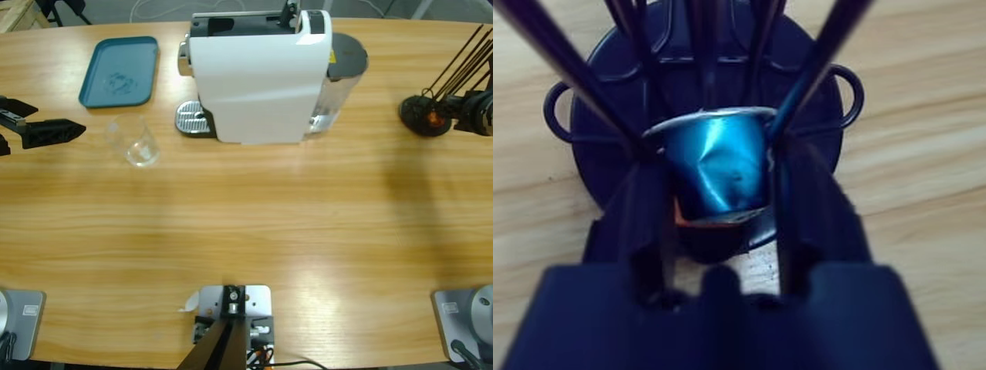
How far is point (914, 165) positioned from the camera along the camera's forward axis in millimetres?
180

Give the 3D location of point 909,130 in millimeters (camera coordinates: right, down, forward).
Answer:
(73, -23, 181)

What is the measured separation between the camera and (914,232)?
17.6cm

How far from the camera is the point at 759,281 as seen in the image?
168 mm

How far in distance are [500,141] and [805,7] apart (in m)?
0.145

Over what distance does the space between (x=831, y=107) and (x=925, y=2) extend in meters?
0.074

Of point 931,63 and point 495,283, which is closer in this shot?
point 495,283

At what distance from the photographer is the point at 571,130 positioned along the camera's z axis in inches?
6.35

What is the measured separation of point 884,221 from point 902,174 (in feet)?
0.070

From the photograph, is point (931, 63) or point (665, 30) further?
point (931, 63)

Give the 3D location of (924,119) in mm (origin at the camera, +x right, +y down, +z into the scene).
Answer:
(80, -28, 182)

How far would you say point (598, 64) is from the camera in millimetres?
161

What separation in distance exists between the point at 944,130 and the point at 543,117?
0.563 ft

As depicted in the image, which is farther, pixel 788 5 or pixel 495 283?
pixel 788 5

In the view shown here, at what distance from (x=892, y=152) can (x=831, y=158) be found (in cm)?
3.8

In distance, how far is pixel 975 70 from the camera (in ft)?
0.615

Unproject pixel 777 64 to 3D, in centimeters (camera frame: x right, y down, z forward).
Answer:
(1.5, -4.8, 16.3)

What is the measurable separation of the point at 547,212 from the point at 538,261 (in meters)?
0.019

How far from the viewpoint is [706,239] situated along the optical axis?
0.153m

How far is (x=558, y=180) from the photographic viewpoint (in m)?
0.165

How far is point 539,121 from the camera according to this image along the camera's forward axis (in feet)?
0.548
